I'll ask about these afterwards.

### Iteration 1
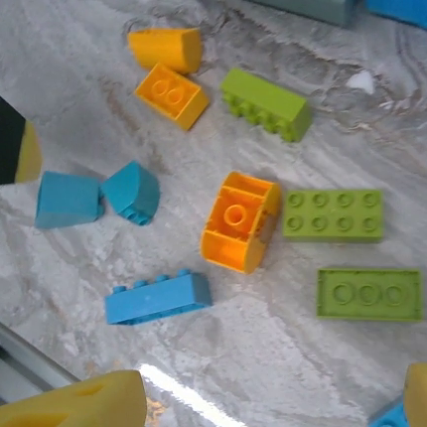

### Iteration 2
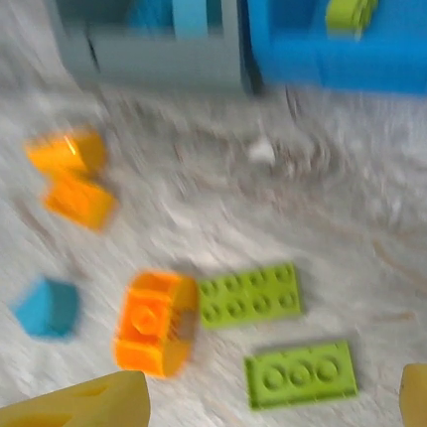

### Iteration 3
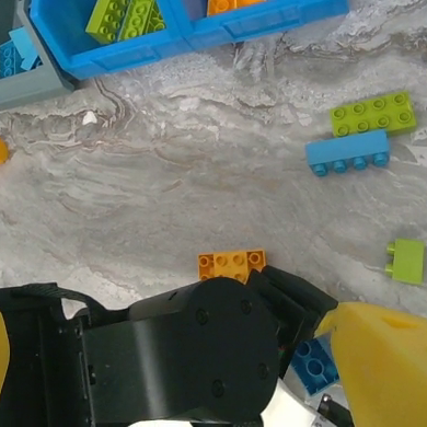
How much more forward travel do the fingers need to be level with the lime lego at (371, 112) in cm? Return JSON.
{"answer_cm": 27.5}
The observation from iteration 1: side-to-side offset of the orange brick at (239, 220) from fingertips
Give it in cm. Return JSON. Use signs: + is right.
{"right_cm": -2.0}
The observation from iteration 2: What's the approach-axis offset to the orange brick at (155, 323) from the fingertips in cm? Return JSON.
{"answer_cm": 11.5}
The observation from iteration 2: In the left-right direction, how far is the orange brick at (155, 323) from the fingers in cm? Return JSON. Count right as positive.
{"right_cm": -6.7}
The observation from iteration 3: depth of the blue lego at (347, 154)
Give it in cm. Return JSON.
{"answer_cm": 35.0}
